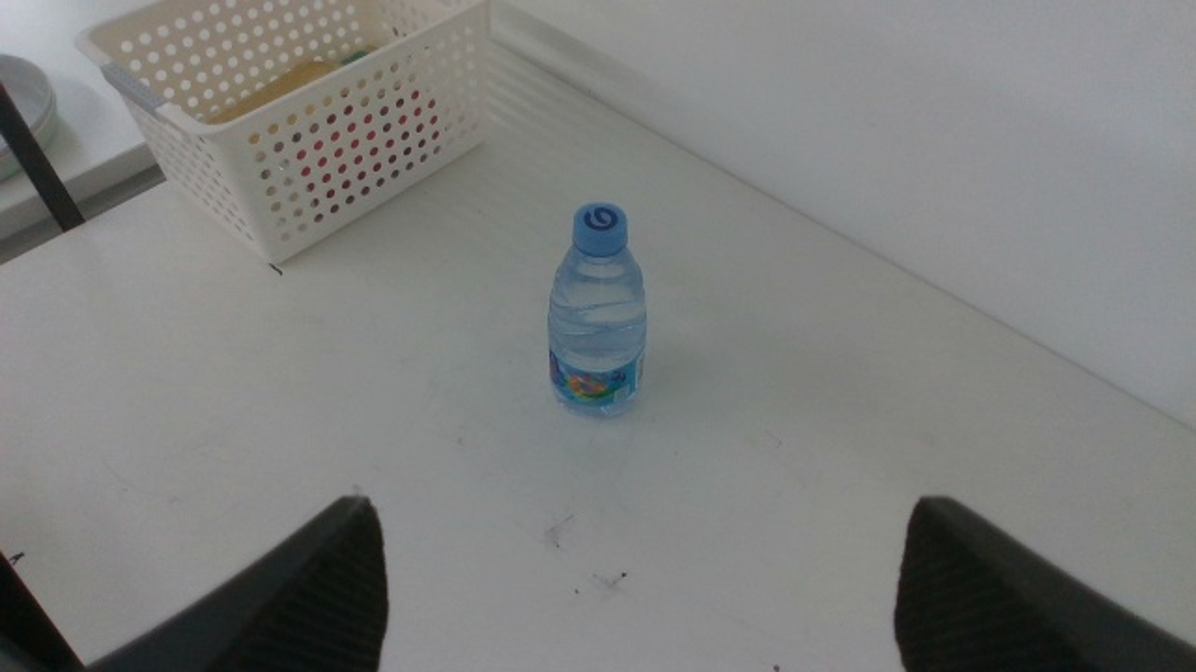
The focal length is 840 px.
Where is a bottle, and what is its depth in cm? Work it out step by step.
Position in the image: (595, 305)
Endpoints: (550, 309), (645, 309)
Span in the image = 645 - 550 = 95 px
True span ≈ 5.8 cm
Distance from the camera = focal length · true span / span in the image = 840 · 5.8 / 95 = 51.3 cm
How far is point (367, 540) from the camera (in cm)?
11.1
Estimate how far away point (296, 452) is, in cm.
56.7
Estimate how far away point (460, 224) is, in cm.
71.6
